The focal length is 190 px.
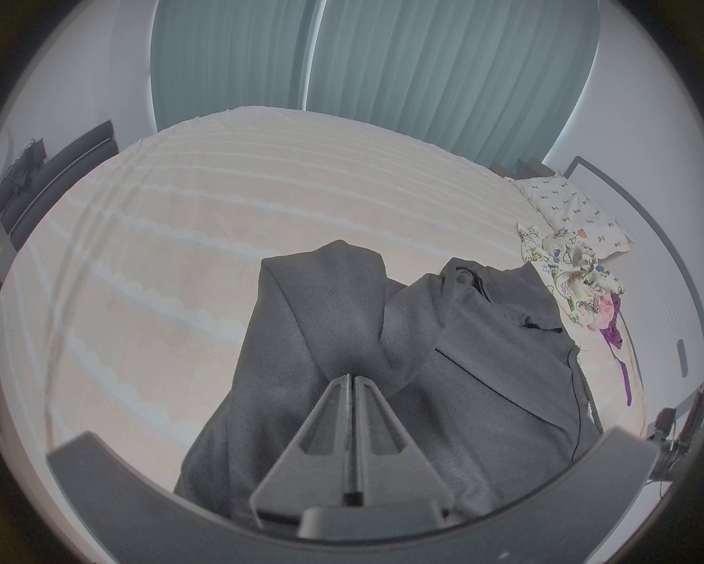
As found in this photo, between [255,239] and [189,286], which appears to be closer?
[189,286]

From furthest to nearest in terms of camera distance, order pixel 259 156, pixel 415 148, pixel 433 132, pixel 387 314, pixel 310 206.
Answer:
pixel 433 132 → pixel 415 148 → pixel 259 156 → pixel 310 206 → pixel 387 314

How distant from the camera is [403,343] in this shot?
11.7 centimetres

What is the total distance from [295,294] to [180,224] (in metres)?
0.179

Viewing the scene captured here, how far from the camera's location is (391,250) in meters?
0.209

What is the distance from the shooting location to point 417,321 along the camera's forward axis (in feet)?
0.414

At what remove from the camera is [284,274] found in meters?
0.132

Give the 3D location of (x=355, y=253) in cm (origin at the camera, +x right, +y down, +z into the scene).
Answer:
(0.3, -2.2, 14.8)

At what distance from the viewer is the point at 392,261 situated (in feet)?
0.655

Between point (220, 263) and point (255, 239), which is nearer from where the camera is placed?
point (220, 263)

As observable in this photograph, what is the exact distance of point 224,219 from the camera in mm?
186

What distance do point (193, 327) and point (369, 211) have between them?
0.235 m

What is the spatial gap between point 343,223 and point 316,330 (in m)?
0.146

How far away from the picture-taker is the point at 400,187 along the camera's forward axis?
1.070ft

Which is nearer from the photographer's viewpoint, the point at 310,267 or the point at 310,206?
the point at 310,267

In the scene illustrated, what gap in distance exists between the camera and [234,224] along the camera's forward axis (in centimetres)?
18.4

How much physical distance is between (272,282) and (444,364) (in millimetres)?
148

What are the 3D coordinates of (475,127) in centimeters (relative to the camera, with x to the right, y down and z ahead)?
(84.5, -104.9, 92.1)

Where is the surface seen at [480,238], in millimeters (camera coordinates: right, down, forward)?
(227, -77, 288)

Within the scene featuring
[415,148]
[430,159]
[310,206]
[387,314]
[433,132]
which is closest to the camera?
[387,314]

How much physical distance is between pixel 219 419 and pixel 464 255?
12.03 inches

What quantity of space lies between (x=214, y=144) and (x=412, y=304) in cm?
53.6

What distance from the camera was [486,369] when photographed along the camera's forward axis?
0.137 metres
